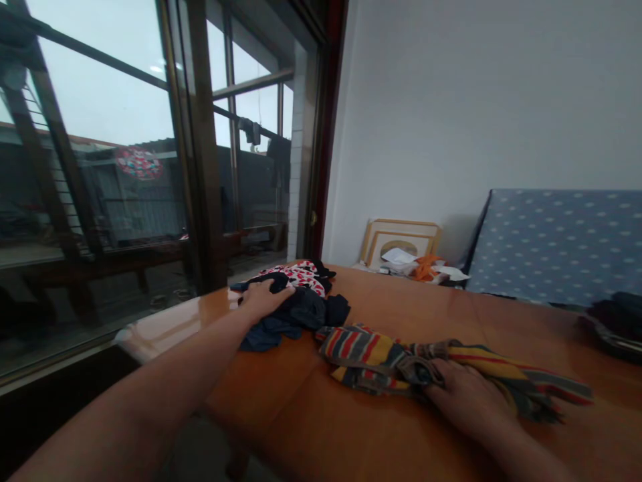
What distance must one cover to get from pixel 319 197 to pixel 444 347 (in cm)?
130.8

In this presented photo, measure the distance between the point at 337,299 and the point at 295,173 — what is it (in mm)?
1278

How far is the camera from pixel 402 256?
155.7 centimetres

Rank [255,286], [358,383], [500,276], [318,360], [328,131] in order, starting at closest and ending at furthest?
[358,383], [318,360], [255,286], [500,276], [328,131]

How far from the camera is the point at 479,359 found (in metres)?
0.36

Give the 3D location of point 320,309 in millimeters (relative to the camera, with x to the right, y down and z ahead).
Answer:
(-2, 228, 524)

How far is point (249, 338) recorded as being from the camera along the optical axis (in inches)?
16.75

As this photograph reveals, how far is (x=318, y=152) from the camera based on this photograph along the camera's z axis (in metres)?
1.40

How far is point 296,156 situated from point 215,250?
1.09m

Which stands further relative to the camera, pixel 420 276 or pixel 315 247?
pixel 315 247

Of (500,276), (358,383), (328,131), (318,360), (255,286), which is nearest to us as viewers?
(358,383)

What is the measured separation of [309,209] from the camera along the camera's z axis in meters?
1.52

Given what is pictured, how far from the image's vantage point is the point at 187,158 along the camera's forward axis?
0.74 meters

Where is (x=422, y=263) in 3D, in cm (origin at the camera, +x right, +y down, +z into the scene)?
(64.0, 19.3, 138.6)

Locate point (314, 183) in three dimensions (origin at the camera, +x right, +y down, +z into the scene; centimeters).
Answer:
(-4.7, -51.0, 146.3)

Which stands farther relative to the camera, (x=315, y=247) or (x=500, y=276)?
(x=315, y=247)

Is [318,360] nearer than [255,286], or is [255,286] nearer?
[318,360]

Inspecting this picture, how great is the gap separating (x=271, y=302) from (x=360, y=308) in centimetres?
30.4

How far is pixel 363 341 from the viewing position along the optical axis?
0.40m

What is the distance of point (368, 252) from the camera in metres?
1.71

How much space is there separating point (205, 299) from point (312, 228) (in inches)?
40.46

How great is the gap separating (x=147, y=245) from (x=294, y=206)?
0.98m

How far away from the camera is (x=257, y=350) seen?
1.359 ft
